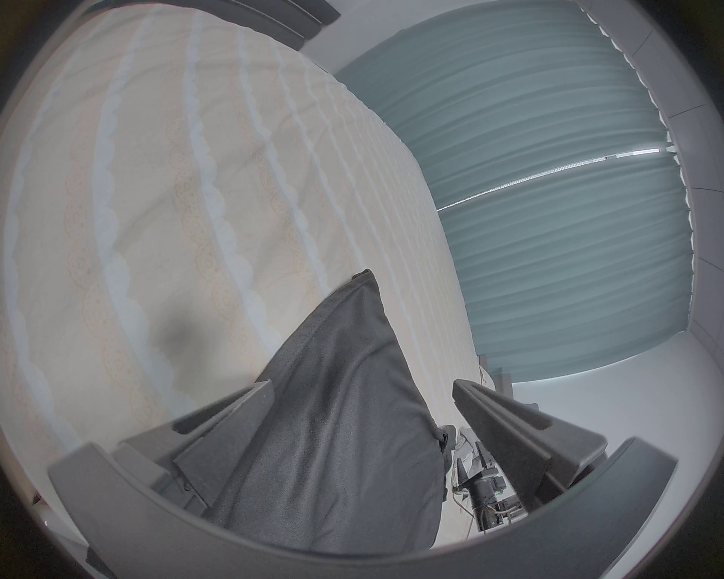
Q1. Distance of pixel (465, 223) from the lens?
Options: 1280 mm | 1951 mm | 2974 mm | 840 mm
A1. 1280 mm

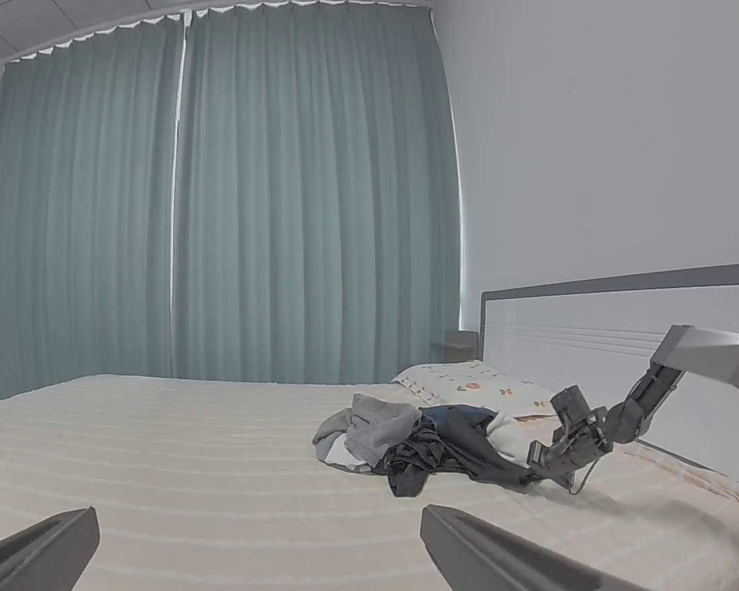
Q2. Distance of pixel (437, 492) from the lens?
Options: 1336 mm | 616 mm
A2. 616 mm

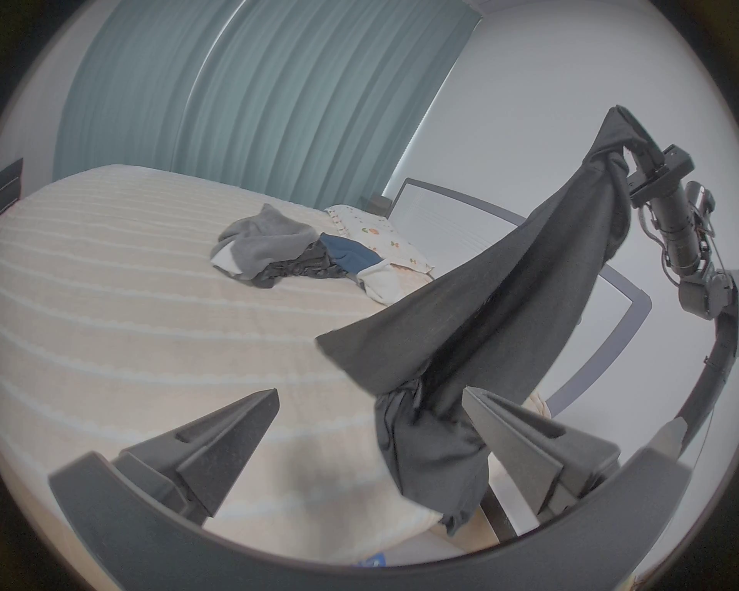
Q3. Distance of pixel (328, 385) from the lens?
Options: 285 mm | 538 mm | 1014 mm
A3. 285 mm

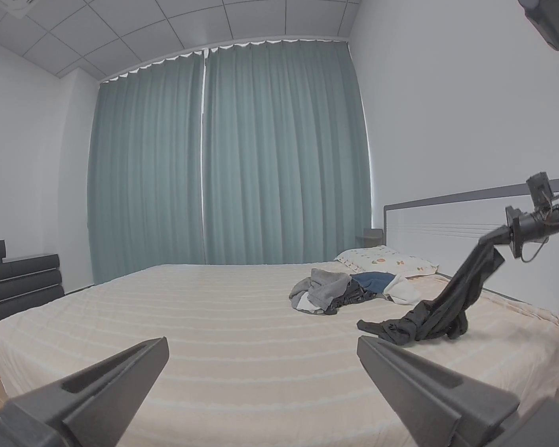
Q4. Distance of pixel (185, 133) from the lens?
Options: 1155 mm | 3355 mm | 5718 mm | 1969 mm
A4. 1969 mm

